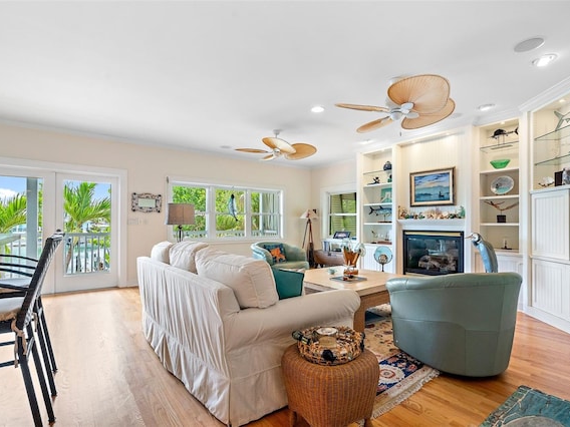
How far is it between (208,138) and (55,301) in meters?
3.28

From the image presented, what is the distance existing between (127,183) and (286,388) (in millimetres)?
4798

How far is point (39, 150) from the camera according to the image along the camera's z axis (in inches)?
188

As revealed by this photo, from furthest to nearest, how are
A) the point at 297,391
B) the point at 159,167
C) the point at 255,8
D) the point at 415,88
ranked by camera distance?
the point at 159,167, the point at 415,88, the point at 255,8, the point at 297,391

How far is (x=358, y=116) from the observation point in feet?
13.9

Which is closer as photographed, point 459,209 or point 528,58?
point 528,58

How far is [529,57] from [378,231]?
3.97 m

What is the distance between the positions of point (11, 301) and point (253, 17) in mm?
2293

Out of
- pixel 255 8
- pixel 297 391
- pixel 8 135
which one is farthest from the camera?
pixel 8 135

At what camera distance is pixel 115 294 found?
4950mm

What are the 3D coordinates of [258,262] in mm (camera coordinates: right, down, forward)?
(-159, 296, 1907)

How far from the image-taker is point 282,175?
7523 millimetres

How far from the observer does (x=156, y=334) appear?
2743 millimetres

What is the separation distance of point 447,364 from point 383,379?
1.55ft

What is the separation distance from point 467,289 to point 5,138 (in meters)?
5.94

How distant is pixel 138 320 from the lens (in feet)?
12.0

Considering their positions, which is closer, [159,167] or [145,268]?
[145,268]

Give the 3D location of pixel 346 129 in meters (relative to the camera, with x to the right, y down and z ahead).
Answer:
(0.97, -1.31, 4.86)

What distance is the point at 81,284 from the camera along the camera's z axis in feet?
17.1

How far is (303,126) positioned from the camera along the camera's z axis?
15.5 feet

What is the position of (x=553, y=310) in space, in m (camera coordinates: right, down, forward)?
(2.97, 1.07, 3.35)

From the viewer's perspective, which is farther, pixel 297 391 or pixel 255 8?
pixel 255 8

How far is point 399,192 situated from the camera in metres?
5.43
